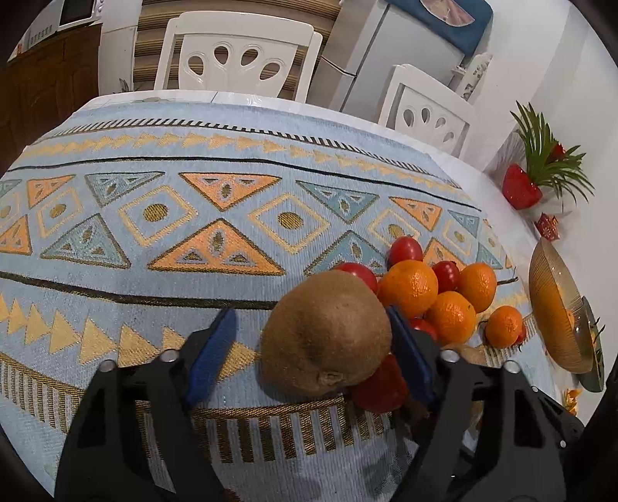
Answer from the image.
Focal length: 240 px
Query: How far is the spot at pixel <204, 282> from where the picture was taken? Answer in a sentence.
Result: It's roughly 12.8 centimeters from the lens.
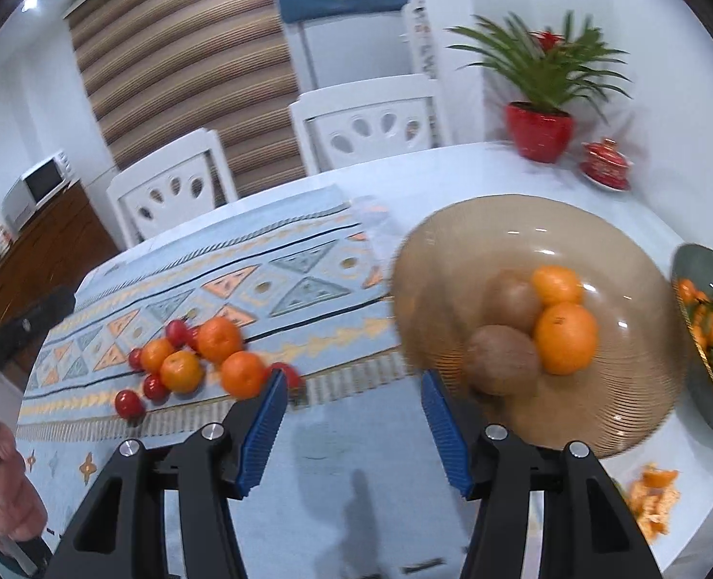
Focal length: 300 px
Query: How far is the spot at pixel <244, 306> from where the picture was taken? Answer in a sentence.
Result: It's roughly 31.3 centimeters from the lens.
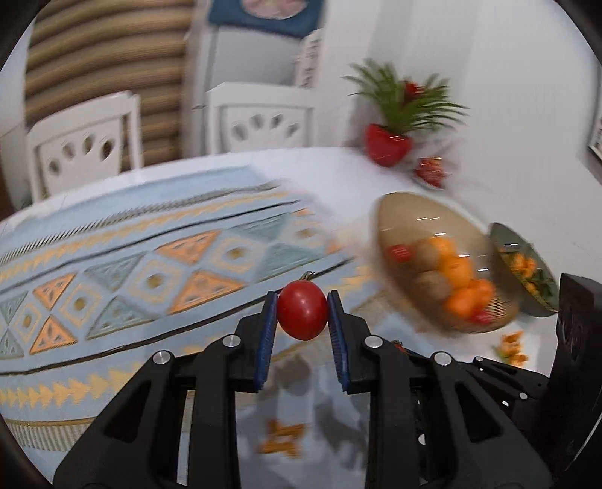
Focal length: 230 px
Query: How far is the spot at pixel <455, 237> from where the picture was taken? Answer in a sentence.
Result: It's roughly 36.2 centimeters from the lens.
